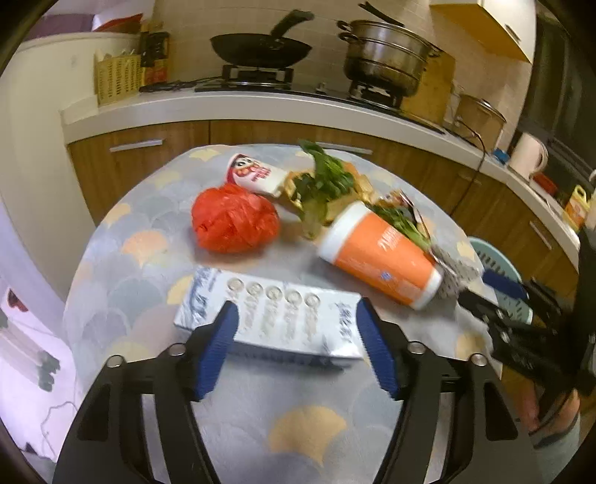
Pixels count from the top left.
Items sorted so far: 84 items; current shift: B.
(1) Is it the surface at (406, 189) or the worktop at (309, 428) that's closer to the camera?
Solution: The worktop at (309, 428).
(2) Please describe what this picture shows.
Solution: The picture shows a kitchen in which a gripper with blue-padded jaws is positioned around a white and blue box on a table that also holds a crumpled red plastic bag, an orange and white cup, a can and some leafy greens, with a pan and a pot on the stove behind.
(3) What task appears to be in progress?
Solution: The gripper appears to be about to grasp, or to be handling, a white and blue box on a cluttered table.
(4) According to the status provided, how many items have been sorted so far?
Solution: A total of 84 items have been sorted so far.
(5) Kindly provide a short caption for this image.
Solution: A gripper with blue-padded jaws at a cluttered kitchen table.
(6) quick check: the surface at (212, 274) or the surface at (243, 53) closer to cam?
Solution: The surface at (212, 274).
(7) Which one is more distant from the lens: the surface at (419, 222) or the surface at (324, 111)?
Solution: The surface at (324, 111).
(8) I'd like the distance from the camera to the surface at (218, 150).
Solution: 14.5 inches.
